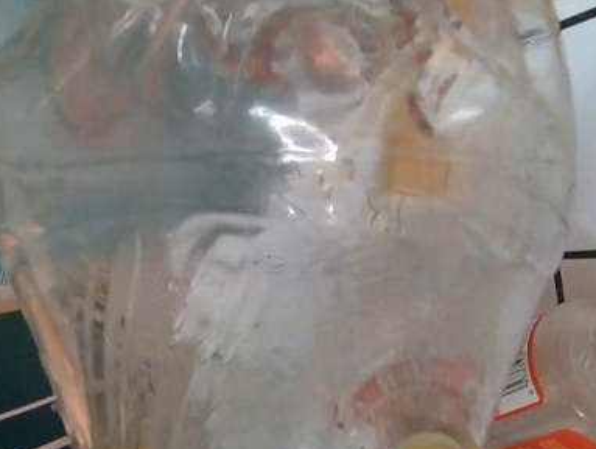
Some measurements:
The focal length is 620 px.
[request] how far away is the spot at x=579, y=307 from the spot at x=27, y=432
a) 106.1 cm b) 24.6 cm c) 40.0 cm d) 65.2 cm
[reply] d)
[request] Please identify which of the spot at x=567, y=130 and the spot at x=5, y=403 is nearest the camera.
a) the spot at x=567, y=130 b) the spot at x=5, y=403
[reply] a)
[request] I need to know: is the spot at x=546, y=446 over 10 cm from the camera?
a) No b) Yes
[reply] b)
